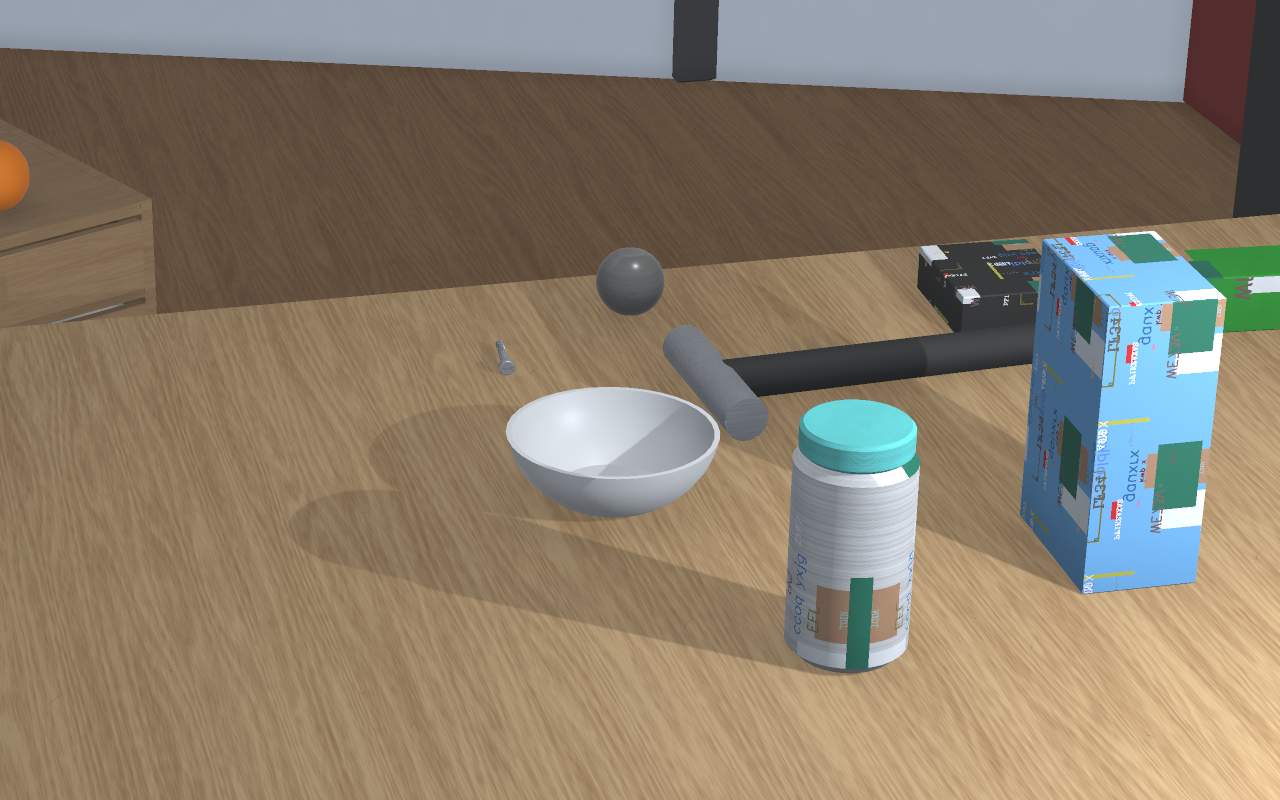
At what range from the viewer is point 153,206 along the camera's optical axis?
15.224ft

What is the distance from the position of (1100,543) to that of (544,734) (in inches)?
12.78

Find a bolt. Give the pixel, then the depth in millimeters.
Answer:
(504, 362), 1869 millimeters

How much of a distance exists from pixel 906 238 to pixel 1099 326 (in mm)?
3020

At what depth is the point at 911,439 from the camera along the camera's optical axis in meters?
1.516

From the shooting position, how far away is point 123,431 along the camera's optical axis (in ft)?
5.876

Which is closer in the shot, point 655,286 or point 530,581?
point 530,581

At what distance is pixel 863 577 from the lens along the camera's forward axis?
1.529 m

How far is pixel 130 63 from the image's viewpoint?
5.227 m

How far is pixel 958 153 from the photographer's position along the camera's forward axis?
4924 millimetres

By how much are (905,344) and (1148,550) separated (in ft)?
0.913

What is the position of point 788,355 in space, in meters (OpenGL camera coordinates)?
(0.088, 0.026, -1.847)

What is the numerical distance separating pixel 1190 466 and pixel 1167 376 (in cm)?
5.6

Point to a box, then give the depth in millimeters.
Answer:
(981, 283), 1943 millimeters

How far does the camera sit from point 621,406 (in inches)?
69.50

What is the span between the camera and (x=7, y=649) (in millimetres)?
1560

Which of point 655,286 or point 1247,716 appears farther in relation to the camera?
point 655,286

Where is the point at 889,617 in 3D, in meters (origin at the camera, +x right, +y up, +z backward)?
(0.123, -0.107, -1.545)
